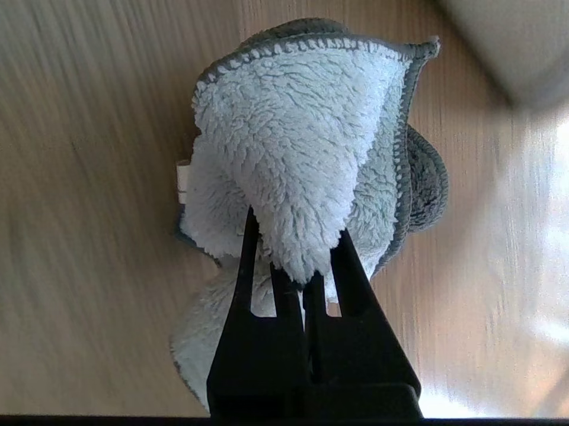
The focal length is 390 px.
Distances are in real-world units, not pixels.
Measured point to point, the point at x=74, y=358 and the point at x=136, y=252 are 0.062 meters apart.
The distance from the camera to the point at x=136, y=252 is 0.193 meters.
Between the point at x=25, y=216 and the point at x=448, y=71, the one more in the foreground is the point at x=25, y=216.
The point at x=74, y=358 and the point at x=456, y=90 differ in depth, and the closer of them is the point at x=74, y=358.
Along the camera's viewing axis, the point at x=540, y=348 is 0.631 meters out.
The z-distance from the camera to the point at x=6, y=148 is 0.148 meters.
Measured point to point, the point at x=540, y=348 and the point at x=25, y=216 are 0.728 meters apart.
